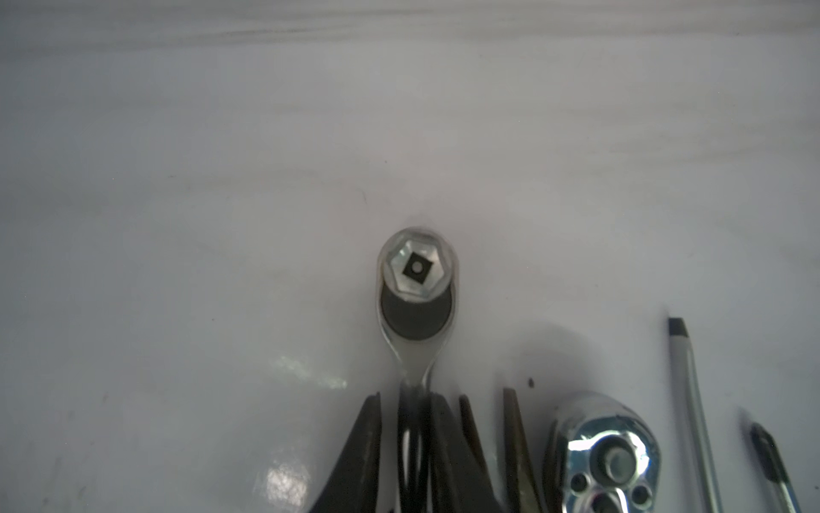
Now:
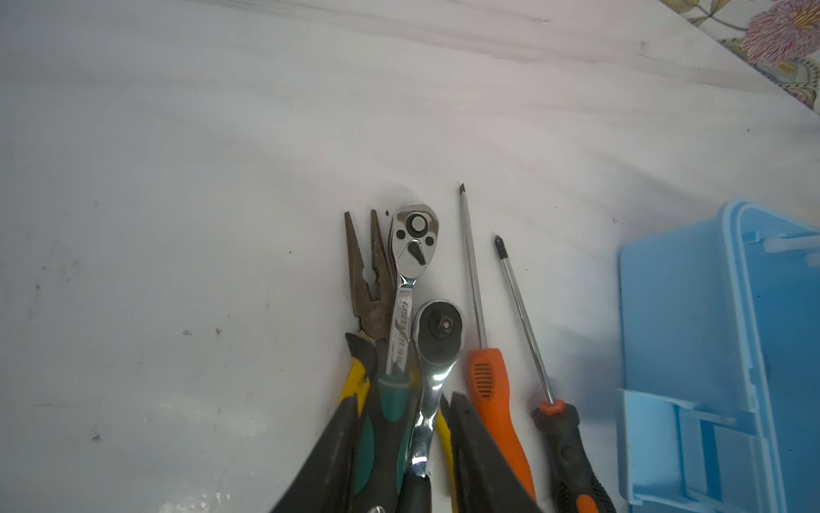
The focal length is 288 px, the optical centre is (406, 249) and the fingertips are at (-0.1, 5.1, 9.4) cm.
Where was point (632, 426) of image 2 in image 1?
out of view
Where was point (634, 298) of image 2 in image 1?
out of view
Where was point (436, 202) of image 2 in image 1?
[634, 367]
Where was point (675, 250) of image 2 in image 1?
out of view
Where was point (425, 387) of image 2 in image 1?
out of view
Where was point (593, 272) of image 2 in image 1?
out of view
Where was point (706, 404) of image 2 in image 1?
out of view
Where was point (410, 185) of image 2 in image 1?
[581, 331]
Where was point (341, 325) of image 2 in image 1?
out of view
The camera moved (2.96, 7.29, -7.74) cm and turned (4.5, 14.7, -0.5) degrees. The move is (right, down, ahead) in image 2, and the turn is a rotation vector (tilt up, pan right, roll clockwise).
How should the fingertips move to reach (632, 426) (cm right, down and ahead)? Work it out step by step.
In image 1: out of view, so can't triangulate
Depth by eye ≈ 14.8 cm
Right of the camera ≈ 11.7 cm
Down from the camera ≈ 8.5 cm
From the fingertips = (right, down, depth) - fingertips = (11.7, 8.5, 14.8) - (-0.1, 5.1, 9.4) = (11.8, 3.4, 5.4) cm
If I closed now, would that point be between the fingertips? no
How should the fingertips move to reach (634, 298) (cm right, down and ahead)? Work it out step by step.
In image 1: out of view, so can't triangulate
Depth by eye ≈ 20.5 cm
Right of the camera ≈ 16.3 cm
Down from the camera ≈ 3.3 cm
From the fingertips = (right, down, depth) - fingertips = (16.3, 3.3, 20.5) - (-0.1, 5.1, 9.4) = (16.4, -1.8, 11.1) cm
If I closed now, would that point be between the fingertips? no
